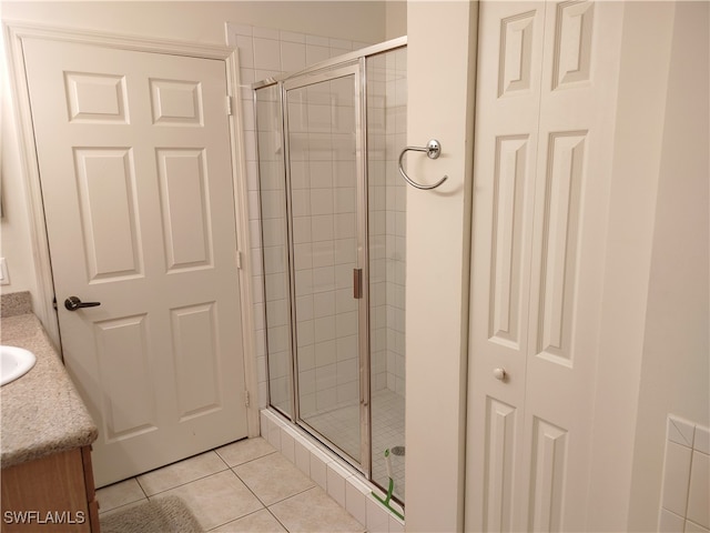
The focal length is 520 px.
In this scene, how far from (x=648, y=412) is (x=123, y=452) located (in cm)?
222

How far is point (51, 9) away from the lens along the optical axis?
6.53 ft

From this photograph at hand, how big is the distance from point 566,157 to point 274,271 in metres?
1.72

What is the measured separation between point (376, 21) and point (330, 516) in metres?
2.49

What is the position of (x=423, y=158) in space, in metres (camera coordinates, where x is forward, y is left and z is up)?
(1.53, -0.20, 0.32)

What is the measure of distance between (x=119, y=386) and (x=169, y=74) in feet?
4.61

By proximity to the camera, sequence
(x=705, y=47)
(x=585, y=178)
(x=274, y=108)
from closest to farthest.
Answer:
(x=705, y=47)
(x=585, y=178)
(x=274, y=108)

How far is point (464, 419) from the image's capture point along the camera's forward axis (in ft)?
5.10

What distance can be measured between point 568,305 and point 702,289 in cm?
31

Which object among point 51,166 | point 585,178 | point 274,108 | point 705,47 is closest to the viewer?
point 705,47

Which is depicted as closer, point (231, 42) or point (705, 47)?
point (705, 47)

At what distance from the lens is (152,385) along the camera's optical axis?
2.45 metres

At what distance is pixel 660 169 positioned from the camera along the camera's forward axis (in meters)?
1.03

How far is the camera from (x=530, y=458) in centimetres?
140

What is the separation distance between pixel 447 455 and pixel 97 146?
5.94 ft

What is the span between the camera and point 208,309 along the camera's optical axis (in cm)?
255

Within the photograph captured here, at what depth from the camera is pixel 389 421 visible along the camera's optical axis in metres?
2.28

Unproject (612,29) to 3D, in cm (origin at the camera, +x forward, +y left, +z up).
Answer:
(109, -54, 50)

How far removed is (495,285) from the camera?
1.42 m

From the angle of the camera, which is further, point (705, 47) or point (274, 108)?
point (274, 108)

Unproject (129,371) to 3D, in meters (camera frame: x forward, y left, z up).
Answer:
(2.38, 1.03, -0.48)

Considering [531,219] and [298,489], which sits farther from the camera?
[298,489]

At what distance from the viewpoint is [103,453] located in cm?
236
